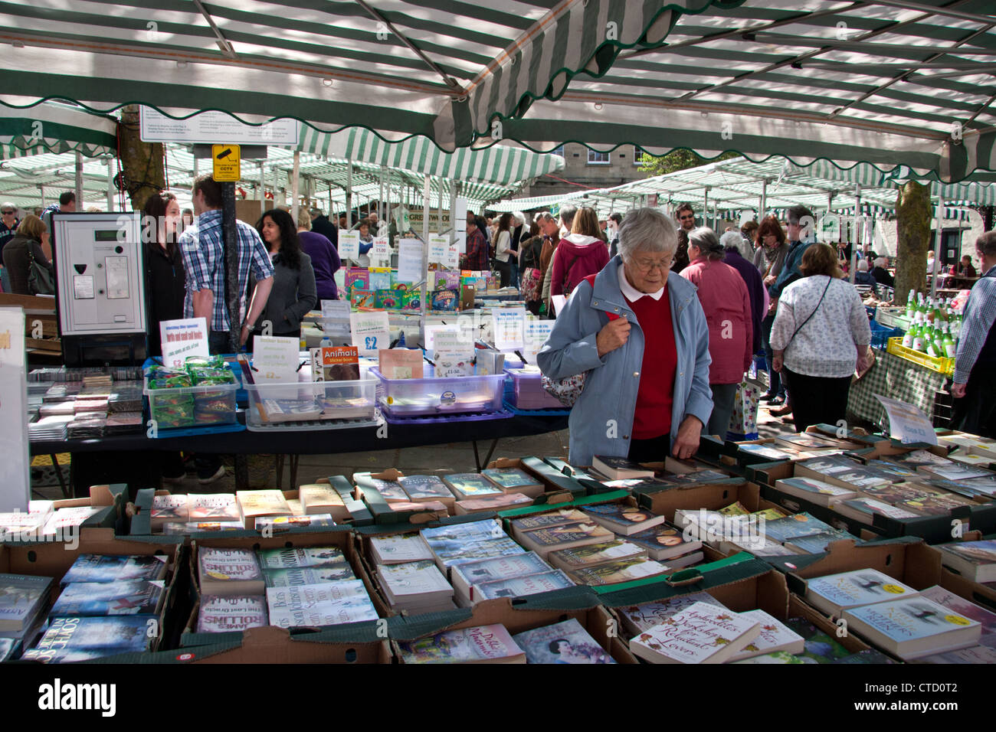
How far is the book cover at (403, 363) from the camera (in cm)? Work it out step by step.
Edges: (378, 363), (423, 363)
Actual span ≈ 25.6 cm
Apparent span = 423 − 378 = 45 px
Focal length ≈ 700 px
Distance = focal length × actual span / apparent span = 700 × 25.6 / 45 = 398.2 cm
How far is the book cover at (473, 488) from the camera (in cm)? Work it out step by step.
Edges: (443, 477), (502, 493)
Actual span ≈ 22.6 cm
Apparent span = √((502 − 443)² + (493 − 477)²) = 61 px
Distance = focal length × actual span / apparent span = 700 × 22.6 / 61 = 259.3 cm
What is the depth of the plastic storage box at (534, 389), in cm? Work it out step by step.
Edges: (512, 404), (562, 404)
Actual span ≈ 29.8 cm
Apparent span = 562 − 512 = 50 px
Distance = focal length × actual span / apparent span = 700 × 29.8 / 50 = 417.2 cm
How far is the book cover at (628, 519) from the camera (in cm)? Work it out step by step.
Edges: (582, 507), (658, 525)
Actual span ≈ 24.9 cm
Apparent span = √((658 − 582)² + (525 − 507)²) = 78 px
Distance = focal length × actual span / apparent span = 700 × 24.9 / 78 = 223.5 cm
